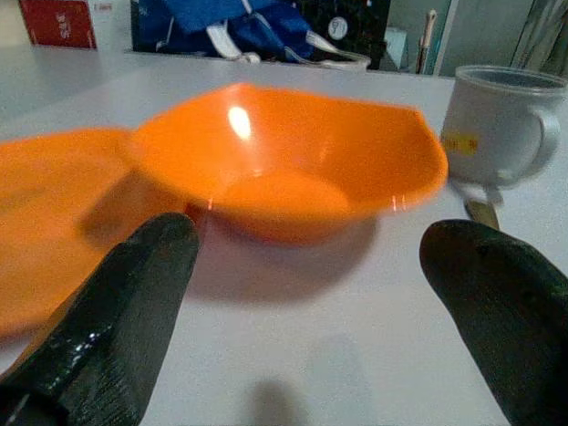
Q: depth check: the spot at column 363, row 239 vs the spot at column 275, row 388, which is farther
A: The spot at column 363, row 239.
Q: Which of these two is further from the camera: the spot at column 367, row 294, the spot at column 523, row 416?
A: The spot at column 367, row 294.
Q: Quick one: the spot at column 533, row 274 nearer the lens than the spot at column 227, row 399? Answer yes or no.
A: Yes.
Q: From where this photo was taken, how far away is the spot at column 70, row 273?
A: 182 mm.
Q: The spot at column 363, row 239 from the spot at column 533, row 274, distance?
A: 161 mm.
